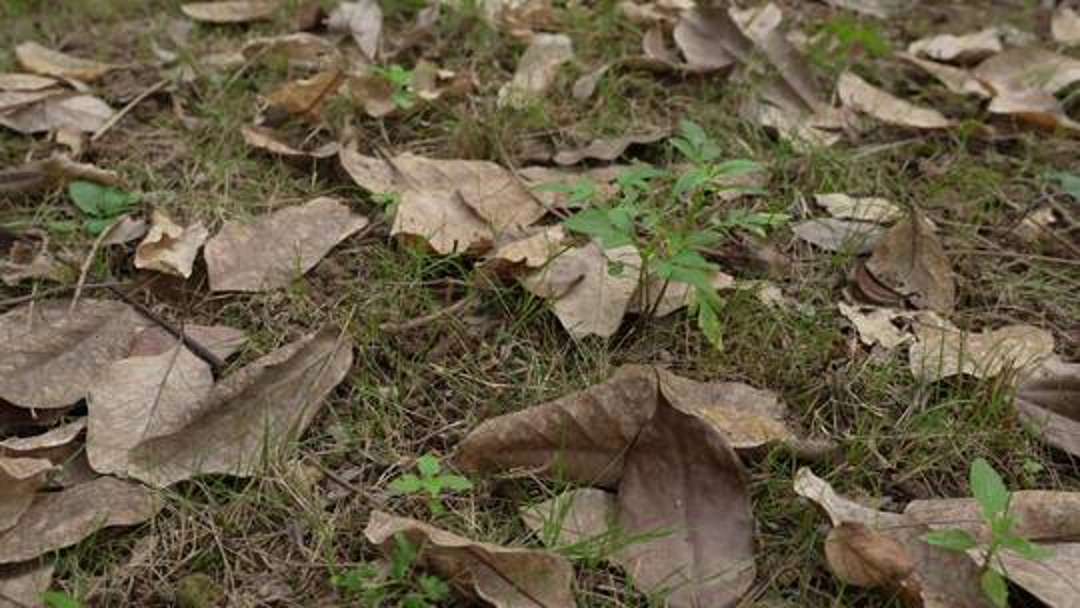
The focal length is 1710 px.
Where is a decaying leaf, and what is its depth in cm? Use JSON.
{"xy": [249, 415], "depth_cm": 106.5}
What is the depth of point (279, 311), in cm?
116.4
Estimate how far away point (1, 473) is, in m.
0.998
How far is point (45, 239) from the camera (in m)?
1.224
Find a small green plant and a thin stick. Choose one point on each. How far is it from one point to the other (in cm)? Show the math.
Small green plant: pixel (431, 483), depth: about 100.9 cm
Thin stick: pixel (129, 109), depth: about 138.9 cm
Offset in the image plane: about 37.7 cm
Depth offset = 138.9 - 100.9 = 38.0 cm
Distance = sqrt(offset in the image plane^2 + depth offset^2) = sqrt(37.7^2 + 38.0^2) = 53.5 cm
